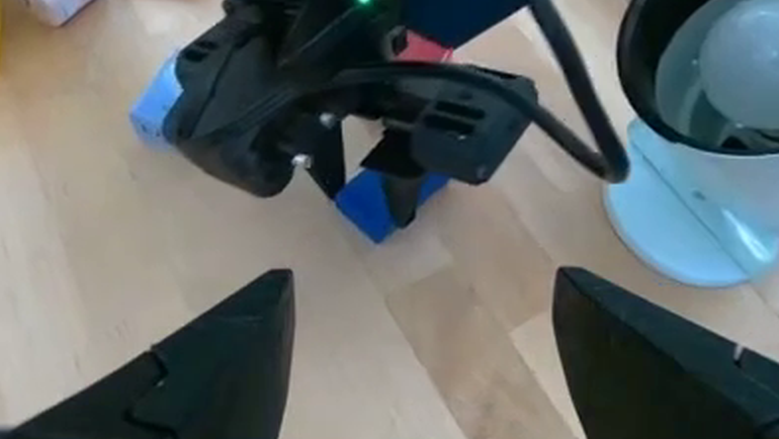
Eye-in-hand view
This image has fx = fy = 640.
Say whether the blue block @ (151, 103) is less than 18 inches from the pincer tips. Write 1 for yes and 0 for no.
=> 1
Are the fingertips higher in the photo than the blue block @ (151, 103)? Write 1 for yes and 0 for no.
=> 0
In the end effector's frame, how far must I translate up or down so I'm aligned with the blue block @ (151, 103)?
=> down: 1.2 inches
